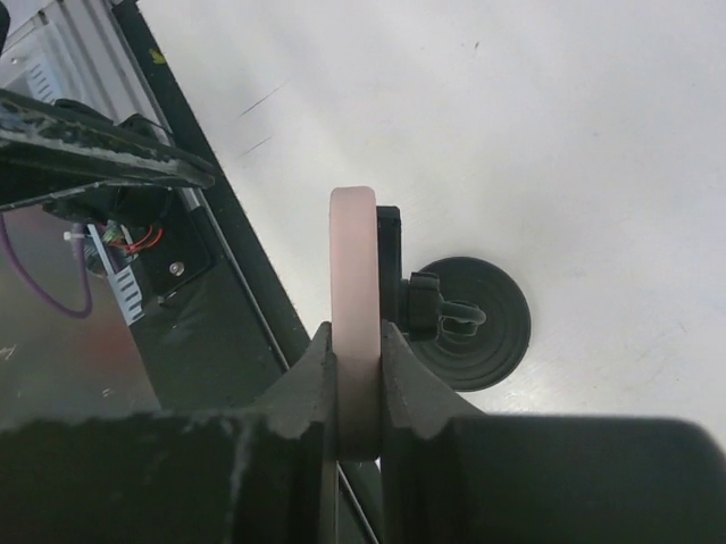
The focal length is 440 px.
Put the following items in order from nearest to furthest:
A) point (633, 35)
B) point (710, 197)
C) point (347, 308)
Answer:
point (347, 308) < point (710, 197) < point (633, 35)

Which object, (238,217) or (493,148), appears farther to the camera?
(238,217)

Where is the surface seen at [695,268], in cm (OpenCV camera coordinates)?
(25.9, -0.3, 34.0)

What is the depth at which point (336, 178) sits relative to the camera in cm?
42.2

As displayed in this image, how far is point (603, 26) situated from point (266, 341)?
0.41 meters

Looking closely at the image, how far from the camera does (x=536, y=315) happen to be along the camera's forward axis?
363 millimetres

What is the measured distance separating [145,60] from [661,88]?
520 millimetres

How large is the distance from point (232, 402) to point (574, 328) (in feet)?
1.01

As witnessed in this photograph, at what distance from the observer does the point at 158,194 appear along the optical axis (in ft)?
1.43

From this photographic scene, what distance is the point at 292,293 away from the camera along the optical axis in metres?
0.42

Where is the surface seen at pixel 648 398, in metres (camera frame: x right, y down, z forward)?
(0.219, 0.097, 0.336)

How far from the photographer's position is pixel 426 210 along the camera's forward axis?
0.40m

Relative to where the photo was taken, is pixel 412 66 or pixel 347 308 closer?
pixel 347 308

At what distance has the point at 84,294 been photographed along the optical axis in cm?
47.2

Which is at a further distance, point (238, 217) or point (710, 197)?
point (238, 217)

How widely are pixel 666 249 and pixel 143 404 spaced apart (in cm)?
48.9

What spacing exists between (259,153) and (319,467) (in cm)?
41.6

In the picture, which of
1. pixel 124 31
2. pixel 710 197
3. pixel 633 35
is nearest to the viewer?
pixel 710 197

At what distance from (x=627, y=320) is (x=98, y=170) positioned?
368mm

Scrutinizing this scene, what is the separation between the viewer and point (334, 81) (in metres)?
0.44

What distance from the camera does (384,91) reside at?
0.42 meters

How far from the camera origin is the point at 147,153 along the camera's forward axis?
0.11 m

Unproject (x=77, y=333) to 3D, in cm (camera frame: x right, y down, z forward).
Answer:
(-30.3, 6.5, 46.7)
